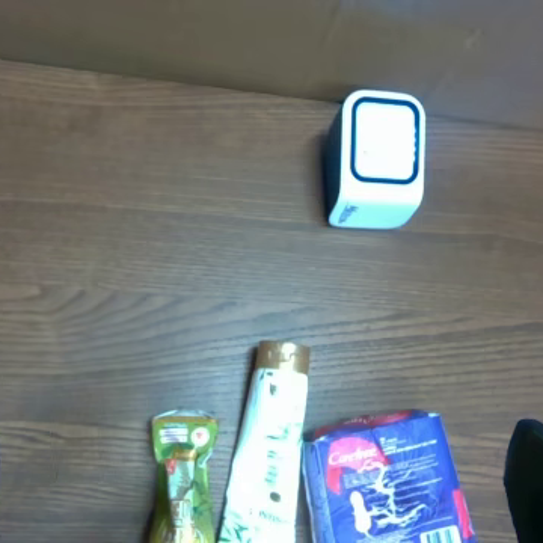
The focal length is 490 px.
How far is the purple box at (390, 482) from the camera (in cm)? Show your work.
Real size ≈ 12.8 cm
Edges: (306, 493), (455, 474)
Size in pixels = sqrt((455 - 306)^2 + (493 - 474)^2) = 150 px
Distance from the camera = focal length * real size / size in pixels = 490 * 12.8 / 150 = 41.8 cm
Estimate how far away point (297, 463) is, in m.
0.419
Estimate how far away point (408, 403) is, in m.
0.487
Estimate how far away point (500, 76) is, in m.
0.544
